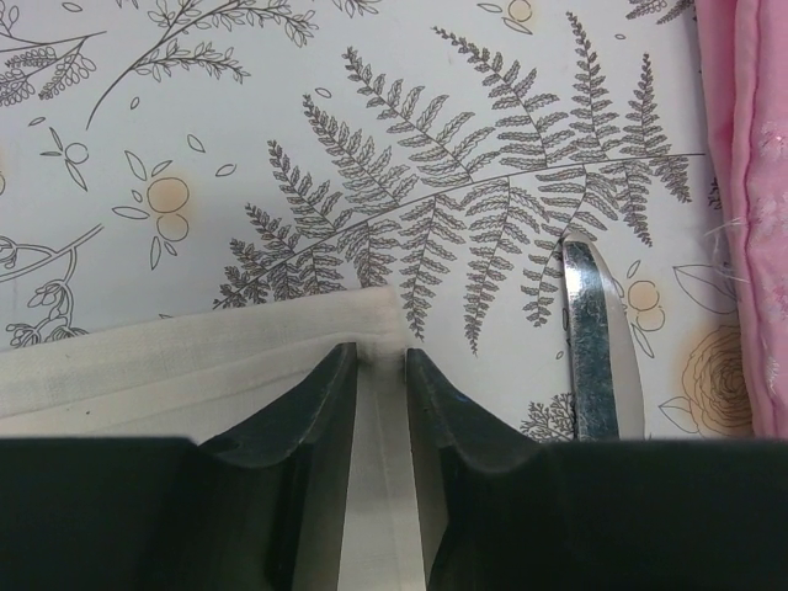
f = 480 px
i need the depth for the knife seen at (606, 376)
Relative to the camera, the knife seen at (606, 376) sits at a depth of 6.1 inches.
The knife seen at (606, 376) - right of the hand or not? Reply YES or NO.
YES
